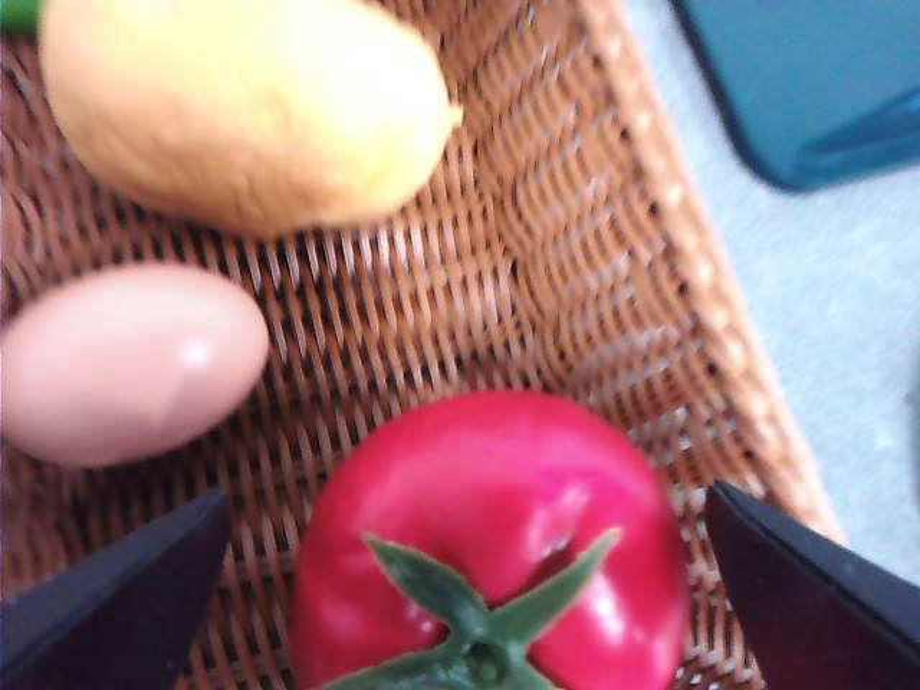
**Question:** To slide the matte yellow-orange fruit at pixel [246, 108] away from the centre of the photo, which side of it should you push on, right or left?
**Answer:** right

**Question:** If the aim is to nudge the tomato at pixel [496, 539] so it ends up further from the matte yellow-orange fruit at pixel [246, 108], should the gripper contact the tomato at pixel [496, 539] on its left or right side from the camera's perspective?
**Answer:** left

